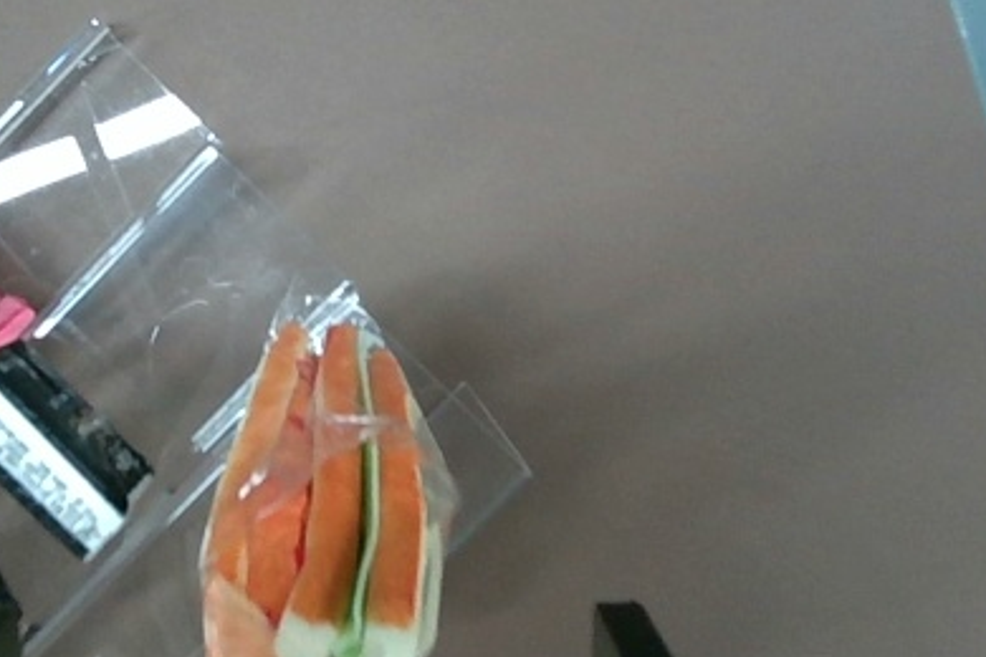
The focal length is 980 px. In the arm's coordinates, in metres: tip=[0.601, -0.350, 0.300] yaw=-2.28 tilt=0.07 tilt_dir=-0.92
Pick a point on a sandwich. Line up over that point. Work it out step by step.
Sandwich: pixel (329, 554)
Going straight down, the gripper lands at: (335, 475)
Gap right in the picture ≈ 0.000 m
Gap up in the picture ≈ -0.013 m
Picture right, in the arm's axes = (cos(yaw), sin(yaw)) = (cos(-2.28), sin(-2.28)) = (-0.651, -0.759)
Picture up, in the arm's axes = (-sin(yaw), cos(yaw)) = (0.759, -0.651)
Move = gap right × picture right + gap up × picture up = 0.000 × (-0.651, -0.759) + (-0.013) × (0.759, -0.651) = (-0.010, 0.008) m
Target = tip + move = (0.601, -0.350) + (-0.010, 0.008) = (0.591, -0.342) m
Distance to move = √((-0.010)² + 0.008²) = 0.013 m
Lined up to begin with (within 0.02 m)? 0.013 < 0.02, so yes
